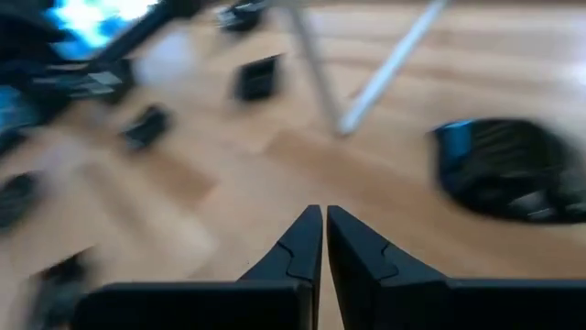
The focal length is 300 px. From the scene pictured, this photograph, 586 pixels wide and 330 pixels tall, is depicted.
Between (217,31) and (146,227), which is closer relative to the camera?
(146,227)

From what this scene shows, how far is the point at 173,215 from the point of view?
28.0 cm

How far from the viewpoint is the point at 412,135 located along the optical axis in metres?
0.238

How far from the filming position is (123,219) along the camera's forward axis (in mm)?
303

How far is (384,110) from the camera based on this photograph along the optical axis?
26.4cm

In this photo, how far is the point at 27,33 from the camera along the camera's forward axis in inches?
12.55

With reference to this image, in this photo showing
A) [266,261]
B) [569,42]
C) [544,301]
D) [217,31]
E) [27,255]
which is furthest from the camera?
[217,31]

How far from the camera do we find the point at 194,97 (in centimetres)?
39.7

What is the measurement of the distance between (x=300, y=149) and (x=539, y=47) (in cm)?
21.8

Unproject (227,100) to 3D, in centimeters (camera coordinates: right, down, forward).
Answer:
(-8.7, -8.0, 36.4)

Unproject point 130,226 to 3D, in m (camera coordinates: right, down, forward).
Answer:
(-0.167, 0.061, 0.292)

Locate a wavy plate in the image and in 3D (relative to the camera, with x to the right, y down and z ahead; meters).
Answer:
[513,170], at (0.140, 0.003, 0.191)

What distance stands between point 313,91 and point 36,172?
428 millimetres

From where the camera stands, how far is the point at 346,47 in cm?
34.1

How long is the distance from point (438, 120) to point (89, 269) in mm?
340

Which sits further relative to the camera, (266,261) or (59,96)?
(59,96)

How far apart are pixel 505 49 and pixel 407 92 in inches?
3.55

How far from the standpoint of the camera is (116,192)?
1.097 ft
